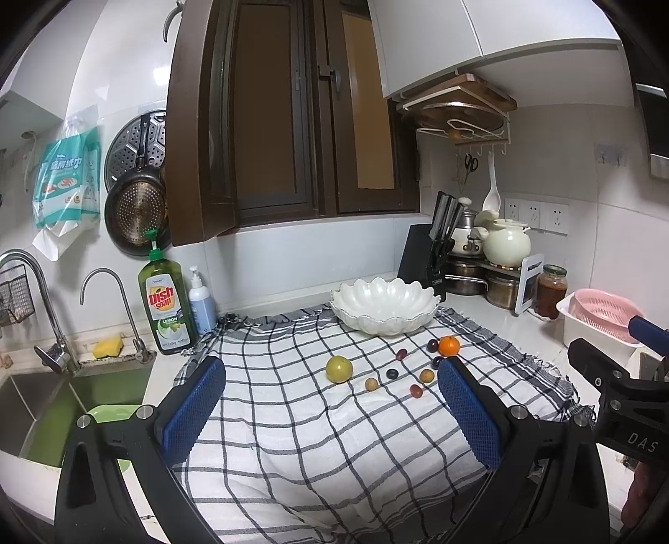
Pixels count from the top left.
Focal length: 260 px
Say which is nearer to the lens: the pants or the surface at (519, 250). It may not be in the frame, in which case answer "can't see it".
can't see it

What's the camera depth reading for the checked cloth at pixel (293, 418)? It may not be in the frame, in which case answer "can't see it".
Roughly 35.7cm

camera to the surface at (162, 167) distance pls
Roughly 48.1cm

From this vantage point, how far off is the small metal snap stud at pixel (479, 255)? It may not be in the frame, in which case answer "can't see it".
can't see it

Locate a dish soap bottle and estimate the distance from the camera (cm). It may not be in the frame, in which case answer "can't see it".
(167, 301), 49.4cm

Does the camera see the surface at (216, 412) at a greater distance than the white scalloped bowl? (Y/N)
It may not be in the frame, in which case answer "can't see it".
N

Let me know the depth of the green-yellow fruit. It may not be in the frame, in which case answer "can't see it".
Roughly 42.5cm

